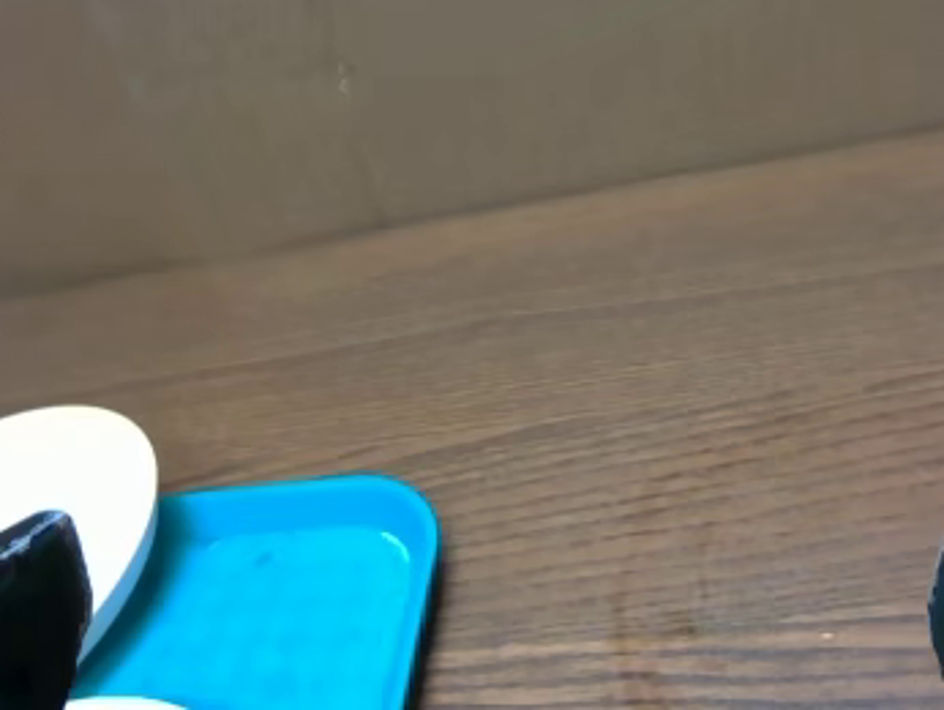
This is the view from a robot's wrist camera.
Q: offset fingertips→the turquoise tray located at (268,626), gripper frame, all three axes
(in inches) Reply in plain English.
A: In gripper coordinates, the offset from the fingertips to the turquoise tray is 3.5 inches left, 7.9 inches down and 6.7 inches forward.
